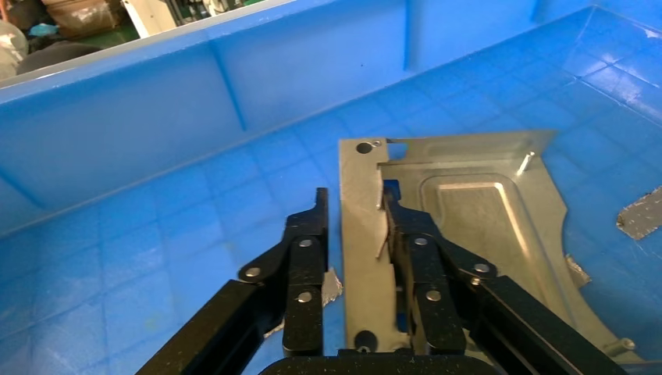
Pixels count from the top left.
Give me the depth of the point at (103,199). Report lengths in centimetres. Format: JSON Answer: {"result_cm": 27.3}
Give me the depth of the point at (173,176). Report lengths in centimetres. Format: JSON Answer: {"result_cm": 28.3}
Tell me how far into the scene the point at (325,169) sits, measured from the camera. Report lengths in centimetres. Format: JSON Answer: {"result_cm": 27.3}
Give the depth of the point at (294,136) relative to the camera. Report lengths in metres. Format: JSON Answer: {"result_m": 0.301}
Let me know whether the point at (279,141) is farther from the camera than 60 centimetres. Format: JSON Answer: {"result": false}
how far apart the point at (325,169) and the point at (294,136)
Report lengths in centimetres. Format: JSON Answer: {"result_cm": 5.1}
